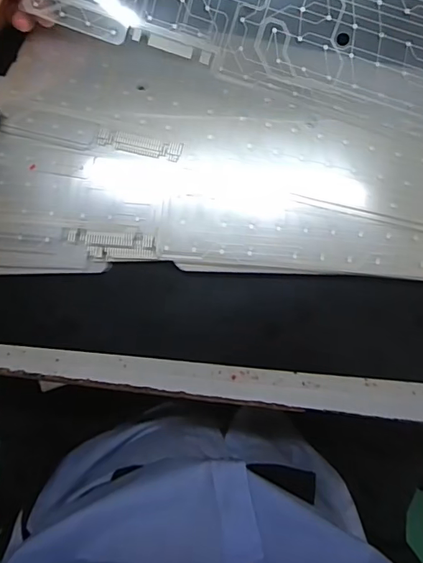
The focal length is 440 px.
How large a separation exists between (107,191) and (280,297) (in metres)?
0.14

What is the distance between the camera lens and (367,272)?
0.976ft

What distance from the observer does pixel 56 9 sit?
278 millimetres

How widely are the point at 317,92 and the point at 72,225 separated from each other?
194 millimetres

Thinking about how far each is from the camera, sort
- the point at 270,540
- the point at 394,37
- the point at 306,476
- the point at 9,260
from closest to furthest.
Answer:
the point at 394,37 < the point at 9,260 < the point at 270,540 < the point at 306,476

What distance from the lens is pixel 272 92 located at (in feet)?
0.94

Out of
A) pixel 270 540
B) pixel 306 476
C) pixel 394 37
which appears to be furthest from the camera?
pixel 306 476

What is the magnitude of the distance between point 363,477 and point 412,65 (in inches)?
18.14

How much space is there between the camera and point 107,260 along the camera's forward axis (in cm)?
31.5

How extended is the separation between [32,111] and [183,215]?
0.13 meters

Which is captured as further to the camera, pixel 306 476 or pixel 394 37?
pixel 306 476

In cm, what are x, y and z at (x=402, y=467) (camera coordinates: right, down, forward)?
(22.7, 20.5, 57.5)

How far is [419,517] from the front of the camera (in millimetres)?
1348

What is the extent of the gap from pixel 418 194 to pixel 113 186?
21.1 centimetres

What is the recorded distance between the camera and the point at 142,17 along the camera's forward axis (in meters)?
0.28

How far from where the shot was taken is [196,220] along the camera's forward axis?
0.30m

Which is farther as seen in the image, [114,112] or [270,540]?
[270,540]

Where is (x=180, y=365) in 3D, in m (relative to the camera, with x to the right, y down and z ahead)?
(-0.020, 0.051, 0.328)

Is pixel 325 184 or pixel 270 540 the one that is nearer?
pixel 325 184

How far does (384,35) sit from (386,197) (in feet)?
0.36

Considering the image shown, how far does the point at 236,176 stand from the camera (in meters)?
0.29

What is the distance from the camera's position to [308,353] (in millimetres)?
320

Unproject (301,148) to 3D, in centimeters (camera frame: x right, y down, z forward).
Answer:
(6.3, -9.6, 29.0)
